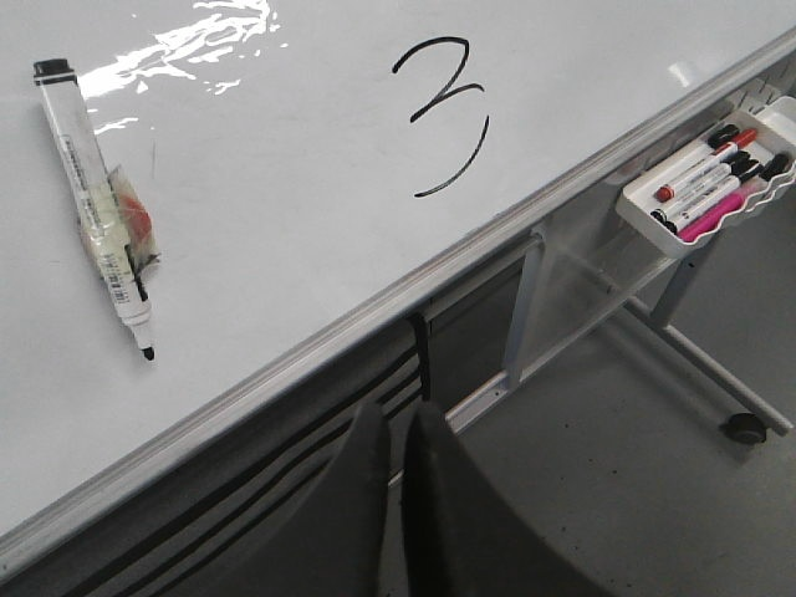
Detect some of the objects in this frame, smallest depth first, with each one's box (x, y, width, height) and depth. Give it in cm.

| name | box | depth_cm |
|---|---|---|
| white marker | [34, 58, 120, 303] | 24.6 |
| crumpled plastic wrapper | [82, 165, 78, 112] | 28.5 |
| pink marker | [678, 153, 112, 90] | 60.4 |
| red marker | [655, 128, 102, 73] | 63.1 |
| white plastic tray | [616, 96, 180, 163] | 65.0 |

